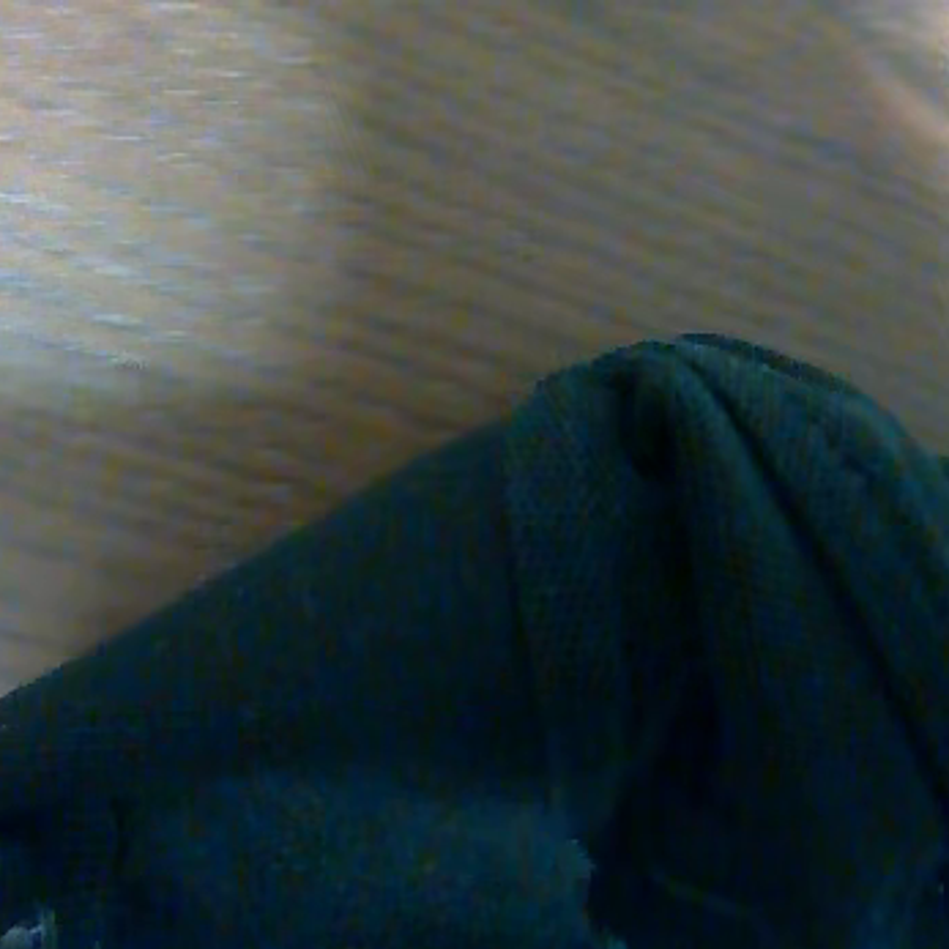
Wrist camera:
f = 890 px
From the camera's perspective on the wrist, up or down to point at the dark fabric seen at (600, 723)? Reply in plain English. To aim directly at the dark fabric seen at (600, 723), the end effector must shift, in its own camera frame, up.
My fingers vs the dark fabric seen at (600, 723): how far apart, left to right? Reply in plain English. The off-center distance of the dark fabric seen at (600, 723) from the gripper centerline is 1.0 centimeters to the right.
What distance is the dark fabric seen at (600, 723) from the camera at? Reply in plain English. The photo places the dark fabric seen at (600, 723) at a depth of 8.9 centimeters.
